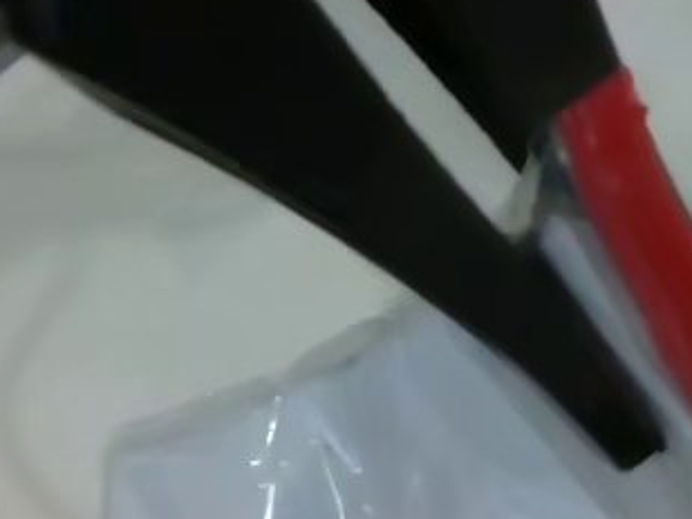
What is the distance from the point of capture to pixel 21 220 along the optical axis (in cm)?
37.6

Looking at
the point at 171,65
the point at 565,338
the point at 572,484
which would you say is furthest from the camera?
the point at 572,484

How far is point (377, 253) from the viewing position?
138 mm

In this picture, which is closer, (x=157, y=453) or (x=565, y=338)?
(x=565, y=338)

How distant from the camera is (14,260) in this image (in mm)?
369

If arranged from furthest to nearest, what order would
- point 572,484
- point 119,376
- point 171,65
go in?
1. point 119,376
2. point 572,484
3. point 171,65

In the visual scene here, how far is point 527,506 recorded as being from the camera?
27.2 cm

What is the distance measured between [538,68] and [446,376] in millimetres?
161

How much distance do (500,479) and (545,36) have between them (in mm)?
155

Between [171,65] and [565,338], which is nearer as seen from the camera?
[171,65]

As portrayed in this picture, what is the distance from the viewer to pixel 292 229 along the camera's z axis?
0.333 meters

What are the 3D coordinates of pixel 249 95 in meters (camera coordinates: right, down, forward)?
(-0.009, -0.015, 0.127)

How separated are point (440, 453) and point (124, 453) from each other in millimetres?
80

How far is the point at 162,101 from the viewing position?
12.4cm

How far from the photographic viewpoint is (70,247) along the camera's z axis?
1.190 ft

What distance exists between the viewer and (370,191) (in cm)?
13.5

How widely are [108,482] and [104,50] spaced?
0.697ft

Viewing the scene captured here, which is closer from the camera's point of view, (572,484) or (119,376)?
(572,484)

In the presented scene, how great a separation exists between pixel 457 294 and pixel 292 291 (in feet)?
0.597

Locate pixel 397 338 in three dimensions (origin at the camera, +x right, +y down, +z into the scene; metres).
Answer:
(0.011, 0.018, 0.304)

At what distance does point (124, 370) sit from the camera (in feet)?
1.093

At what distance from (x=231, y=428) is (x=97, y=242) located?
0.075 metres

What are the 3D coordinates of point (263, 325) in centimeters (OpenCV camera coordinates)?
(-2.0, 1.6, 32.2)
